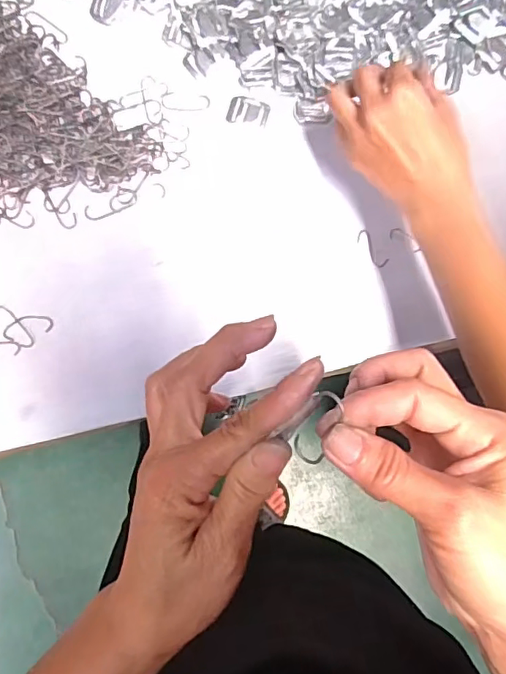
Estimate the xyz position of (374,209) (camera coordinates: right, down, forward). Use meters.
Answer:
(0.104, -0.110, 0.454)

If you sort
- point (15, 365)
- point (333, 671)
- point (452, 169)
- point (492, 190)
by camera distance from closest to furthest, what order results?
point (333, 671) → point (452, 169) → point (15, 365) → point (492, 190)

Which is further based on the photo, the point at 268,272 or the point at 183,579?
the point at 268,272

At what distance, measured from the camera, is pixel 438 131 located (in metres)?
0.34

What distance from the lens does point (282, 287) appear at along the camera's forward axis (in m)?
0.44

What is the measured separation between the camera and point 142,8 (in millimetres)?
442

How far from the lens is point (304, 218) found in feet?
1.48

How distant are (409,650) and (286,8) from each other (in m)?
0.48

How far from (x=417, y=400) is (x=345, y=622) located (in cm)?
18.5

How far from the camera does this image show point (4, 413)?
0.40 meters

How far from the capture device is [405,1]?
1.517ft

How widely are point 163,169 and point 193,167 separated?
2.5 centimetres

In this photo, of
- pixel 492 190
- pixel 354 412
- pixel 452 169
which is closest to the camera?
pixel 354 412

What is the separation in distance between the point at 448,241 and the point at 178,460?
0.24 m

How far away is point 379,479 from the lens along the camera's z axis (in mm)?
199

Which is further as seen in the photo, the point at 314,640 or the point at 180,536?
the point at 314,640

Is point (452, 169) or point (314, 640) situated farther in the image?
point (452, 169)

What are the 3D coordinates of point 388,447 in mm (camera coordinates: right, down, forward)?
(53, 43, 205)

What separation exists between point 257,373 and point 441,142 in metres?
0.21

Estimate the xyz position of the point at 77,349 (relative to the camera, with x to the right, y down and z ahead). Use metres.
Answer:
(-0.137, 0.010, 0.411)

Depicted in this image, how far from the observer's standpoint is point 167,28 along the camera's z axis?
44.4 cm

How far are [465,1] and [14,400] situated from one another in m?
0.51

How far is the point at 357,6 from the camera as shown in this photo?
0.45 metres
